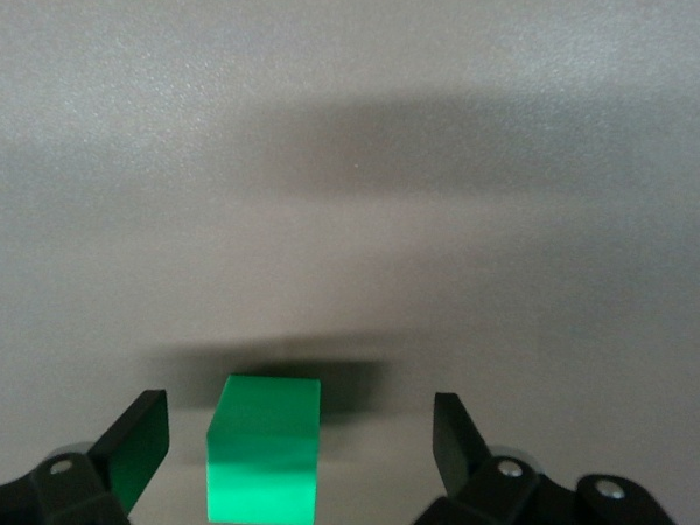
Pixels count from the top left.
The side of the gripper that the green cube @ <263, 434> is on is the left.
